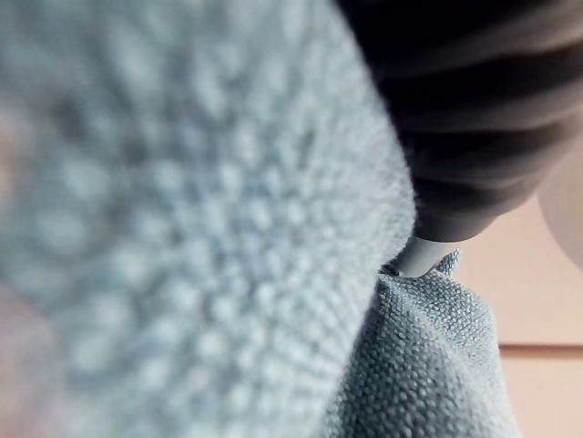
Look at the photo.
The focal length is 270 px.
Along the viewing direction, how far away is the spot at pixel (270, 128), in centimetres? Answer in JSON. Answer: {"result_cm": 4.6}
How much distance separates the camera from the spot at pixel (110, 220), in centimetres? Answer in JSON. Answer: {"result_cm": 6.3}
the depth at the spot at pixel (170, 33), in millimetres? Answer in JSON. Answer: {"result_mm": 39}
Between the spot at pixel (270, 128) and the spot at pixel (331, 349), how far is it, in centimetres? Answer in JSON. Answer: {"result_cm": 4.1}
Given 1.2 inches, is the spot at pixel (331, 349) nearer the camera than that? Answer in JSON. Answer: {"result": false}
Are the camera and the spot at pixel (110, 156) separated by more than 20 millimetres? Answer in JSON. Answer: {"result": true}
